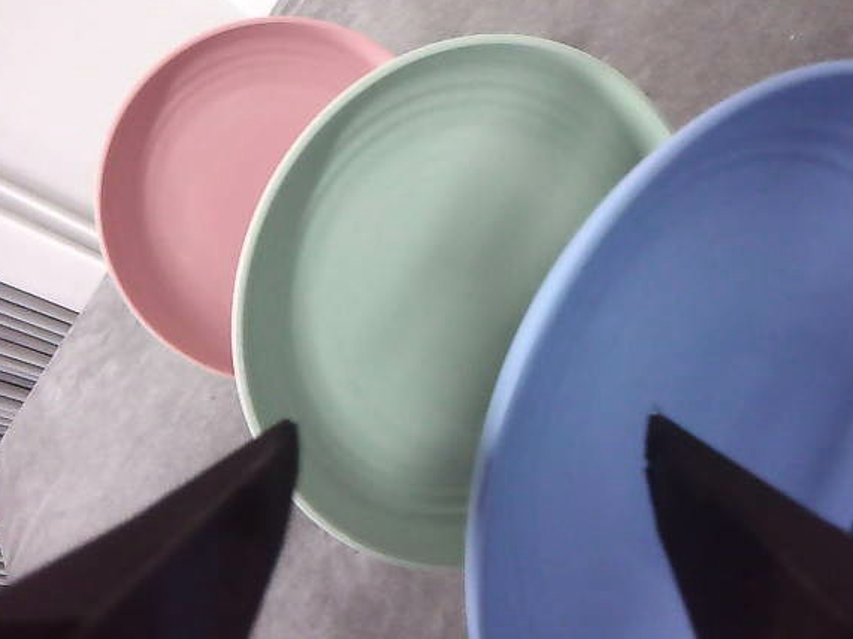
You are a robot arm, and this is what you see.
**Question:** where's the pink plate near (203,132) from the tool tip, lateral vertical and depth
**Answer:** left 13.9 cm, then up 1.6 cm, then forward 25.5 cm

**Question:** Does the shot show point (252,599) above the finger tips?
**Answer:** no

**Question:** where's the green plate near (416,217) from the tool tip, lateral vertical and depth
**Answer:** left 2.0 cm, then up 0.5 cm, then forward 13.0 cm

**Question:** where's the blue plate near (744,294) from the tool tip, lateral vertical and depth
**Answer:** right 6.7 cm, then up 0.8 cm, then forward 5.0 cm

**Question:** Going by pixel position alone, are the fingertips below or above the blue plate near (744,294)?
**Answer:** below

